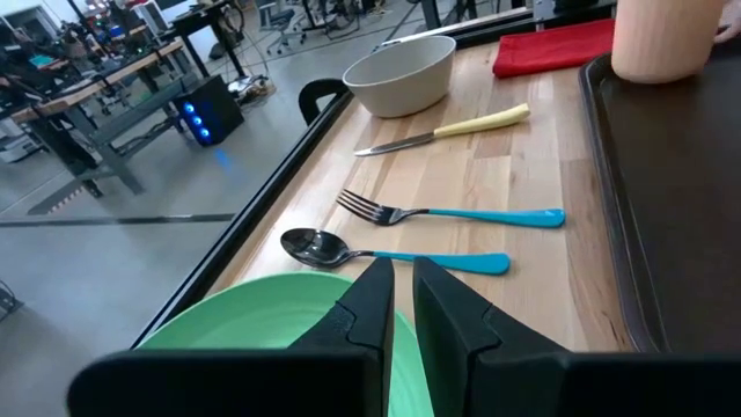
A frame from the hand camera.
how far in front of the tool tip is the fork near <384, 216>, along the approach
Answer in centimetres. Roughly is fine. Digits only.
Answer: 24
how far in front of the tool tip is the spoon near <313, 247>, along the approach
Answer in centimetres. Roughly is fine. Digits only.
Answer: 21
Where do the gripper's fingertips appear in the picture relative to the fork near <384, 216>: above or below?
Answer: below
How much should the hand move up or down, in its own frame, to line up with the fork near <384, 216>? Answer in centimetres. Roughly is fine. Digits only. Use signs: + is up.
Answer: -7
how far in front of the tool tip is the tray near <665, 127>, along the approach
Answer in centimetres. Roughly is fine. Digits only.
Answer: 24
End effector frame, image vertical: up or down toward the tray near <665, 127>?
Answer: up
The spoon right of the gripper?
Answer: no
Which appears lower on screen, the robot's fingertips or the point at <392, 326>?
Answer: the point at <392, 326>
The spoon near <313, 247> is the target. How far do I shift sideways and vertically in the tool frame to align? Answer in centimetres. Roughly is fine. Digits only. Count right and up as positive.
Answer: [-6, -9]
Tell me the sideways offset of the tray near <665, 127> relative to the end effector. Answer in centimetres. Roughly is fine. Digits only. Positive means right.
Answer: 25
